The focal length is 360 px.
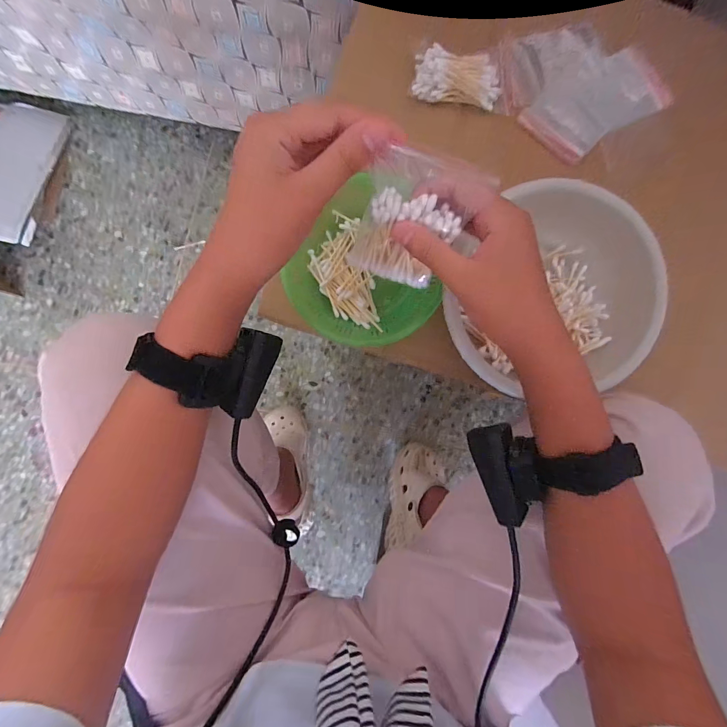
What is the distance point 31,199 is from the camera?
2.517 feet

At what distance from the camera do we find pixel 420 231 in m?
0.228

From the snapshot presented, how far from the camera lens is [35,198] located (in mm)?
769

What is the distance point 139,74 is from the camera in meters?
0.657

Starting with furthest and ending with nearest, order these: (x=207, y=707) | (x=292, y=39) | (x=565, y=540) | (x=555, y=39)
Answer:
1. (x=292, y=39)
2. (x=555, y=39)
3. (x=207, y=707)
4. (x=565, y=540)

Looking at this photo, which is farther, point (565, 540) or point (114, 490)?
point (565, 540)

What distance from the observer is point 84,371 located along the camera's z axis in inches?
11.36

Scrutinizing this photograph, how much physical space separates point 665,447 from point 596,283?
0.168 metres

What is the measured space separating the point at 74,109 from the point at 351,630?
117.6cm

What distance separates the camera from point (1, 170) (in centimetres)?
75.6

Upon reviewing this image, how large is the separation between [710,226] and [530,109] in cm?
38.7

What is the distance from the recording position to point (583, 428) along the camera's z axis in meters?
0.233

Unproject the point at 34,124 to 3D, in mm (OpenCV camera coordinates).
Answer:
(-730, -532, 795)

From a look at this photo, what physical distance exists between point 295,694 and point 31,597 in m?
0.215

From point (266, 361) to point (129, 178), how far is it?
82.6cm

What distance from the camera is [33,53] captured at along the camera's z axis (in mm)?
646

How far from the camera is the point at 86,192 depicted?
31.59 inches

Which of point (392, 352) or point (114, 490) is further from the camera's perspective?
point (392, 352)

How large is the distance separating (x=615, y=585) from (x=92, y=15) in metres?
0.957

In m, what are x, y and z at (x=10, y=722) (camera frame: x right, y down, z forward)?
(-0.154, 0.157, 0.156)

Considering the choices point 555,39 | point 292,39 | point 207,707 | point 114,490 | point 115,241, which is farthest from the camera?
point 115,241

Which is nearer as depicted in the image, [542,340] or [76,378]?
[542,340]

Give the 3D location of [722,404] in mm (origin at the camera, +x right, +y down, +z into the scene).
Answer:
(499, 57, 497)
